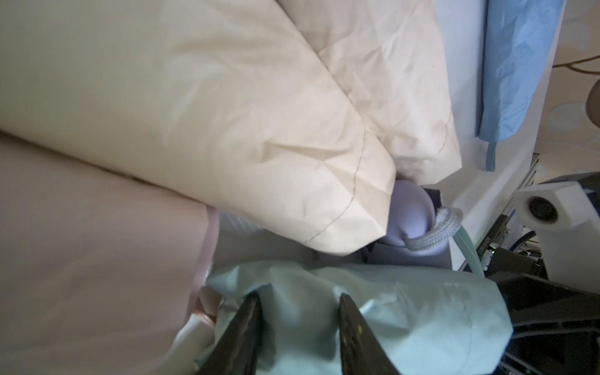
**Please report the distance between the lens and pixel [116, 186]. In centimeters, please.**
5.4 cm.

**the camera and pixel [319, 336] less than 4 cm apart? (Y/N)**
N.

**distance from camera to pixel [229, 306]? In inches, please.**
4.1 in.

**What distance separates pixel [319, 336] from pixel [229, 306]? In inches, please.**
1.8 in.

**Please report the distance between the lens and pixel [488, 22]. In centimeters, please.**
20.1 cm.

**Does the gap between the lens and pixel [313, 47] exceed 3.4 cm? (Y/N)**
Y.

